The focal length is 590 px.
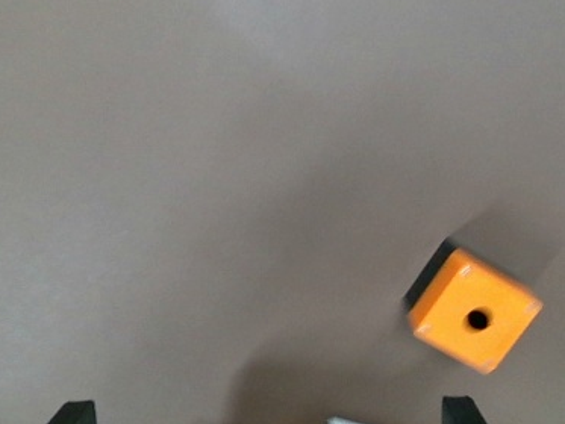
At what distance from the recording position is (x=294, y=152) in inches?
19.64

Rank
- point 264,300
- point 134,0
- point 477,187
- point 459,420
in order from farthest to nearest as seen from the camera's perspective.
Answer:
point 264,300
point 477,187
point 134,0
point 459,420

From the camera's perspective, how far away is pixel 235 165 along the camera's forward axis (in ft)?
1.653

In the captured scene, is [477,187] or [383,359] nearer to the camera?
[477,187]

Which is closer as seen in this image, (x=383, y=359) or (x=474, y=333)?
(x=474, y=333)

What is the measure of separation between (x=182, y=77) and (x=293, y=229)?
160 mm

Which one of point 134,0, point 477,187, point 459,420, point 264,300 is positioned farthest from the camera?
point 264,300

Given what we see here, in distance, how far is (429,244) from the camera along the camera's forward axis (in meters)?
0.519

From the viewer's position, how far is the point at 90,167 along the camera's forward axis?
1.668ft

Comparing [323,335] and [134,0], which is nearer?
[134,0]

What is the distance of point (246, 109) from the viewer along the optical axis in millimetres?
489

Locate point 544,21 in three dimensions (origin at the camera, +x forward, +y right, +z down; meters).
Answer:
(0.460, 0.212, -0.154)

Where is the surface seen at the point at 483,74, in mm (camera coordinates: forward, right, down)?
(474, 167, -113)

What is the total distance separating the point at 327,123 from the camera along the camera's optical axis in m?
0.490

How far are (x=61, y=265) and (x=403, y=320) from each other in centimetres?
31.5

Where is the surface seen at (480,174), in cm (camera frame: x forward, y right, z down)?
(49.9, 17.2, -3.2)

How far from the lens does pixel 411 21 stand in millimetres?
464

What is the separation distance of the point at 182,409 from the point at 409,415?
222mm

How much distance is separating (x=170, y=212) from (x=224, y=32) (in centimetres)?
16.1

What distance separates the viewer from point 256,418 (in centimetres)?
57.9

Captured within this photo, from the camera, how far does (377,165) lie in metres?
0.500

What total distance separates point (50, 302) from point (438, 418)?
0.386 meters

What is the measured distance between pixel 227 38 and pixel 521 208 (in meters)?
0.291
